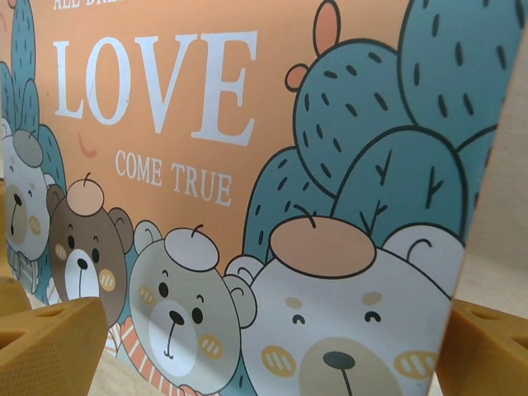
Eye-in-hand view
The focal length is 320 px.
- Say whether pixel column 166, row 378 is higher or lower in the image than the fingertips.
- In the image, pixel column 166, row 378 appears lower than the fingertips.
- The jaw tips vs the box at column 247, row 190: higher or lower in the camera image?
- In the camera image, the jaw tips appear lower than the box at column 247, row 190.
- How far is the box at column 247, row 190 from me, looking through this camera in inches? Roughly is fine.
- Roughly 3 inches.
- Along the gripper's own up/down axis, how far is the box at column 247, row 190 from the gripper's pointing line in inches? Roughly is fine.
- Approximately 2 inches up.
